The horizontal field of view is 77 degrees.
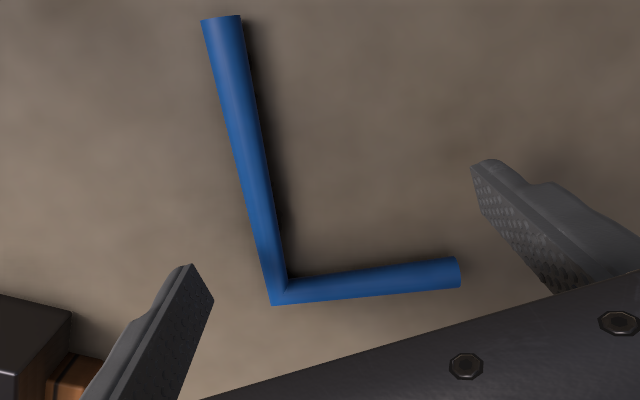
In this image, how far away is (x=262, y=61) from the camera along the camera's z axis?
0.17 m

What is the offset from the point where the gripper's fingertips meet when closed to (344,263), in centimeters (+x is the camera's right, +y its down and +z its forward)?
(0.8, 1.8, 5.4)

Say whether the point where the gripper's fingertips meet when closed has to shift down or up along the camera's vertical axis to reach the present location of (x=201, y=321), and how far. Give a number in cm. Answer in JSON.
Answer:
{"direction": "down", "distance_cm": 3.0}

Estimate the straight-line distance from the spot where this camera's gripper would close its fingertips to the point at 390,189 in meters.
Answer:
0.05

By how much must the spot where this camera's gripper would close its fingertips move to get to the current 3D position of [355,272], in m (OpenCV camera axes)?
(0.013, 0.022, 0.047)

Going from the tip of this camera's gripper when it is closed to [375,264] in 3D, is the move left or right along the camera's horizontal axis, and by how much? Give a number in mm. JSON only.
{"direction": "right", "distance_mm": 24}

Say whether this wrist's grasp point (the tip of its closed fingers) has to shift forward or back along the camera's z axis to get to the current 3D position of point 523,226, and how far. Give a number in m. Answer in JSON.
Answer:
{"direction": "back", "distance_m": 0.049}

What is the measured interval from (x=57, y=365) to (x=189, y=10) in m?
0.20

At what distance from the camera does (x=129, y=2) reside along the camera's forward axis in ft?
0.53

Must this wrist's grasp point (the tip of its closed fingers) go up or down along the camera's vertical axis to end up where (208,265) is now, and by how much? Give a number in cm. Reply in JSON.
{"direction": "down", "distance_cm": 2.0}

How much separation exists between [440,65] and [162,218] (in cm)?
14.8

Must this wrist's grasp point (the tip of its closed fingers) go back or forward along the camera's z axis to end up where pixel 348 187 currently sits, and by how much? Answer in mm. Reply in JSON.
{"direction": "forward", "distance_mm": 38}

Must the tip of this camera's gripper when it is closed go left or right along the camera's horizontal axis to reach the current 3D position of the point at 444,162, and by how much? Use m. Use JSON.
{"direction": "right", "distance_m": 0.053}

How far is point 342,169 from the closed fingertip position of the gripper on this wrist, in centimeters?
4.5

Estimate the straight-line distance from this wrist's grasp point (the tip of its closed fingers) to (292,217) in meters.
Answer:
0.05

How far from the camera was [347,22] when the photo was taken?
16.5 cm

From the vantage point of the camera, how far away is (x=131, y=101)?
17.7cm

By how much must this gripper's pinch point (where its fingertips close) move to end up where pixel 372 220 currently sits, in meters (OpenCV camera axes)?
(0.021, -0.004, 0.045)

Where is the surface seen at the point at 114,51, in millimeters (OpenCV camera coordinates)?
(-86, -62, 169)

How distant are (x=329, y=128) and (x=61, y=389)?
19.8cm
